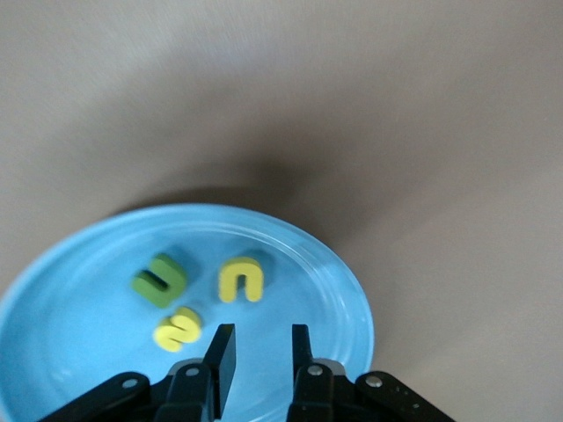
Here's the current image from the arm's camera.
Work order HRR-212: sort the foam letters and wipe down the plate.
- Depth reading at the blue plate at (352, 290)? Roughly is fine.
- The blue plate at (352, 290) sits about 7 in away.
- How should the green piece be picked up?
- Close the gripper gently on its sides so it lifts cleanly without slipping.
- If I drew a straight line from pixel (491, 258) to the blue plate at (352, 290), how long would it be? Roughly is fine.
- The distance is about 4 in.
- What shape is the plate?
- Round
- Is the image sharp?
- No, it looks somewhat soft and grainy.
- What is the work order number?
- HRR-212
